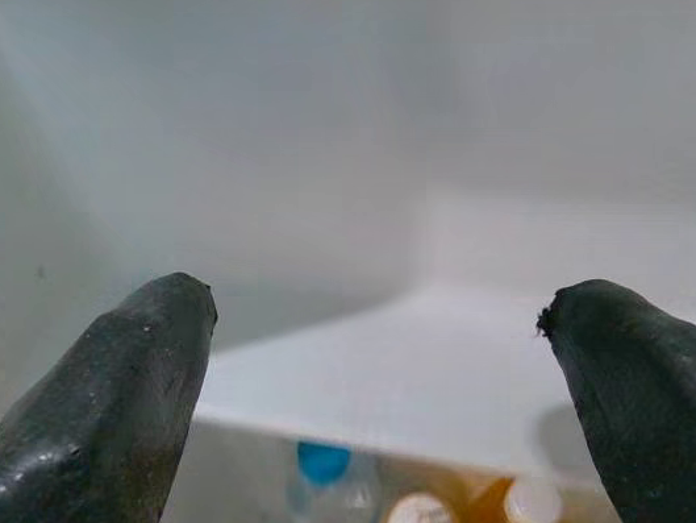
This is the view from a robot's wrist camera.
Along the optical axis, the blue-capped bottle @ column 332, row 493 is offset behind the surface at column 661, row 418 by 249 mm.
Straight-line distance, the surface at column 590, row 361 to the blue-capped bottle @ column 332, row 493: 267 mm.
Taking depth into account, the surface at column 603, row 311 and the surface at column 661, row 418 are 20 mm apart.
By my estimate, the surface at column 380, row 522 is 331 mm from the camera.
Looking through the camera, the surface at column 640, row 393 is about 72 mm away.
From the lens, the surface at column 603, row 311 is about 84 mm away.
Seen from the camera, the surface at column 590, row 361 lies at a depth of 86 mm.
The camera depth at the surface at column 590, row 365 is 86 mm.
